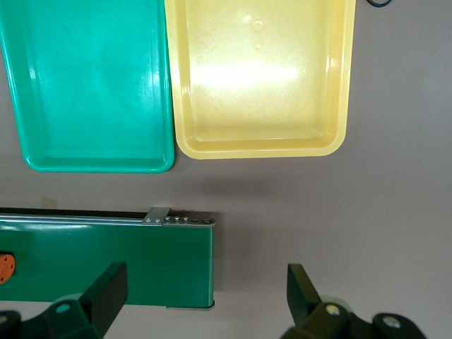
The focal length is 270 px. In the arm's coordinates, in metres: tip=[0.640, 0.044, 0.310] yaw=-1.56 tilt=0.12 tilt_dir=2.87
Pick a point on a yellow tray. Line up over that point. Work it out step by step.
Yellow tray: at (261, 67)
Going straight down, the gripper lands at: (225, 164)
Error right in the picture ≈ 0.060 m
Error up in the picture ≈ 0.155 m
Picture right, in the arm's axes = (cos(yaw), sin(yaw)) = (cos(-1.56), sin(-1.56)) = (0.011, -1.000)
Picture up, in the arm's axes = (-sin(yaw), cos(yaw)) = (1.000, 0.011)
Move = error right * picture right + error up * picture up = 0.060 * (0.011, -1.000) + 0.155 * (1.000, 0.011) = (0.156, -0.058) m
Target = tip + move = (0.640, 0.044) + (0.156, -0.058) = (0.796, -0.014) m
Length of the move = sqrt(0.156^2 + (-0.058)^2) = 0.166 m
Lined up before the move (within 0.02 m)? 0.166 >= 0.02, so no
